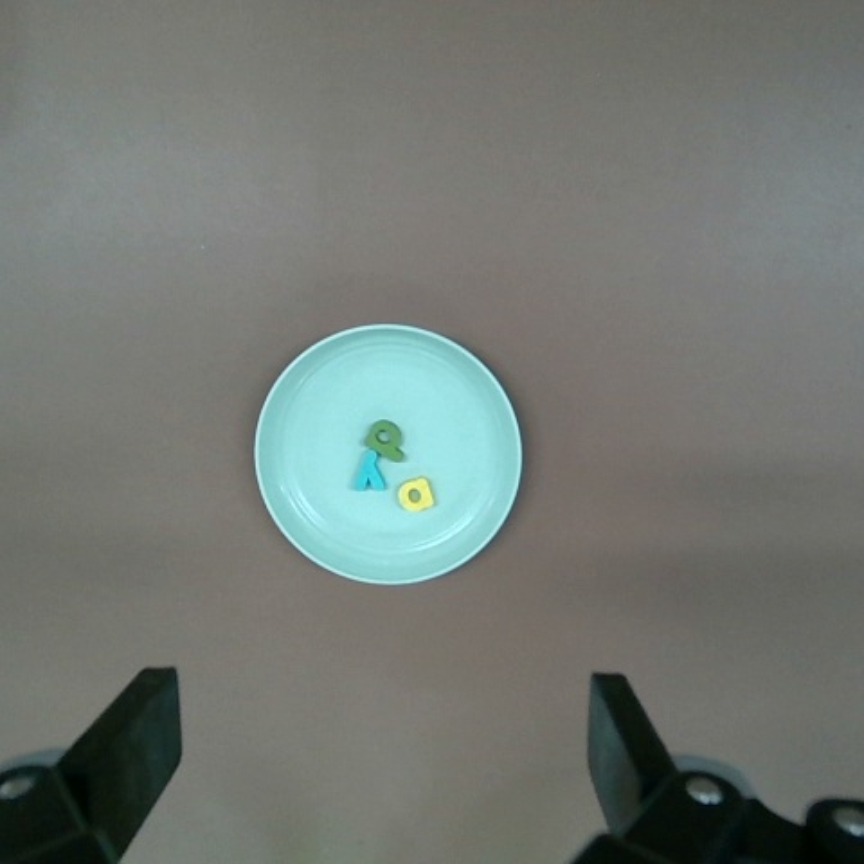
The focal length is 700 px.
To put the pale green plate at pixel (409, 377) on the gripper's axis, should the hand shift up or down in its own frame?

Up.

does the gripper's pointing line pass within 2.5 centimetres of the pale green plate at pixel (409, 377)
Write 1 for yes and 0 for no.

0

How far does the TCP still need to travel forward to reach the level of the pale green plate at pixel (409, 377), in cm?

37.2 centimetres.

